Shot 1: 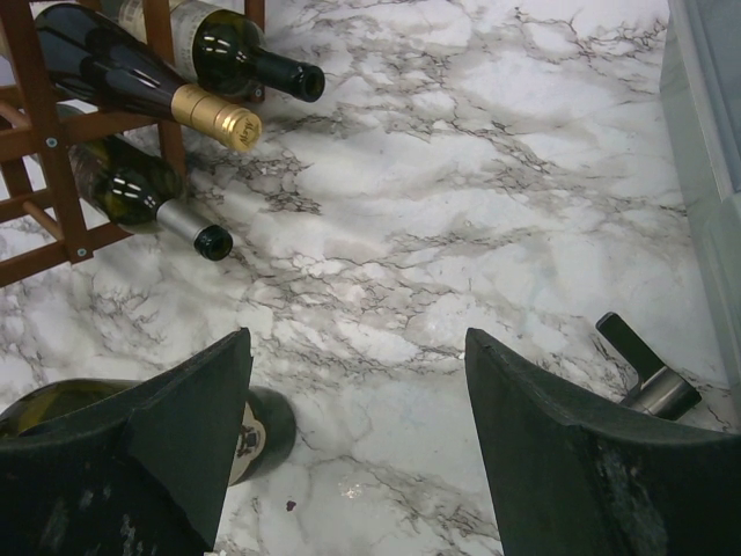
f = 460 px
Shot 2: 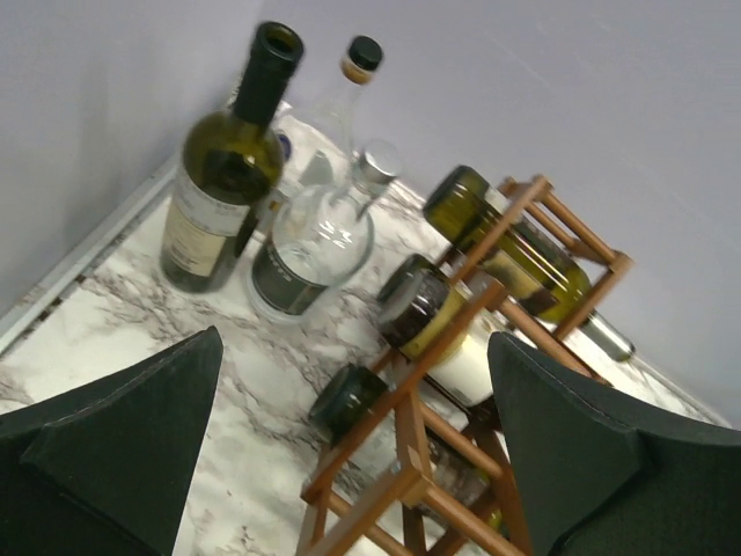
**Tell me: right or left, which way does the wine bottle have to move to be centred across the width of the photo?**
Left

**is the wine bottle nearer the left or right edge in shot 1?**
Left

